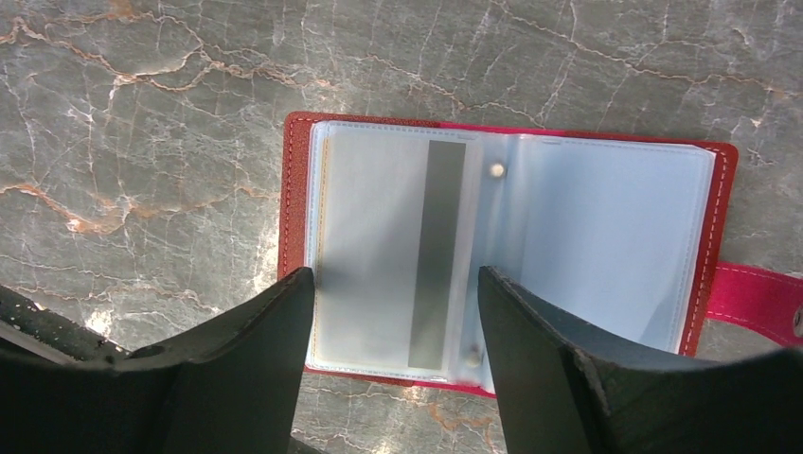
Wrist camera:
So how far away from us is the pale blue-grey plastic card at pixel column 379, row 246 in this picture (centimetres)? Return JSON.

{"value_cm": 15.3}

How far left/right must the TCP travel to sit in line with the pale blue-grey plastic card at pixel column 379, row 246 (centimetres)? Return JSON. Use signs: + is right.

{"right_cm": -0.6}

